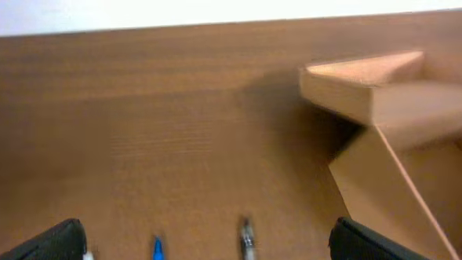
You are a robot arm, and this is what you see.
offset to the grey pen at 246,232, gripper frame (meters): right by 0.040, down by 0.144, forward by 0.141
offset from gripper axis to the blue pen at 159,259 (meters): left by 0.054, down by 0.157
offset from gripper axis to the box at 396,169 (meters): right by 0.167, down by 0.050
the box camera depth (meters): 0.227
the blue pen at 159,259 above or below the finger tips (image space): below
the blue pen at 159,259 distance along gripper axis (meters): 0.115
